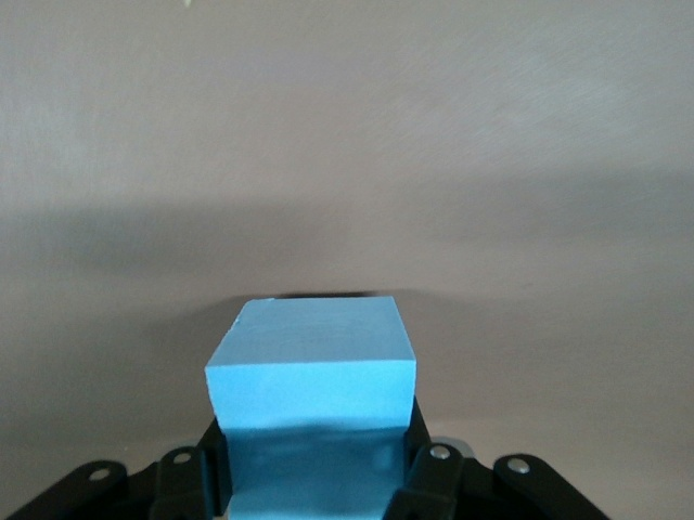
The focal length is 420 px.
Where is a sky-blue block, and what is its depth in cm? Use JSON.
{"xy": [329, 363], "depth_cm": 12.5}
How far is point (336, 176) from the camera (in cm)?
18.1
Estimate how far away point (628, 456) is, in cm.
21.6
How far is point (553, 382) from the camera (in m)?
0.205
